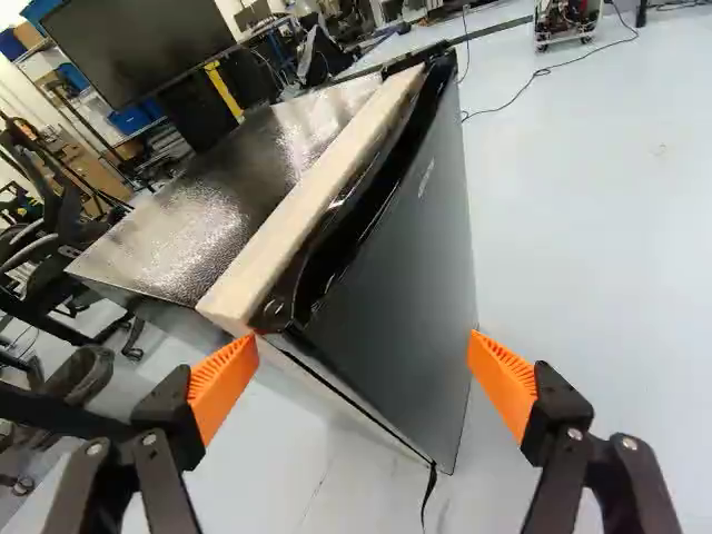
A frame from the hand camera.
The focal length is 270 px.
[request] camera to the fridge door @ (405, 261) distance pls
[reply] 26.3 cm.
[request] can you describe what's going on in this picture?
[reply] a gripper with two orange fingers is open in front of a small dark fridge standing on a pale floor. the view is tilted, and the room behind looks like a cluttered lab or workshop. there's a big dark screen, office chairs and shelves in the background.
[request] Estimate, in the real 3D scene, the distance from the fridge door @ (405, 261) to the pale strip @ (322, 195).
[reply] 10.3 cm.
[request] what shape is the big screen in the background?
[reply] it's a flat rectangle.
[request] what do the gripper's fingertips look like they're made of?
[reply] they look like a soft, ribbed rubber or plastic.
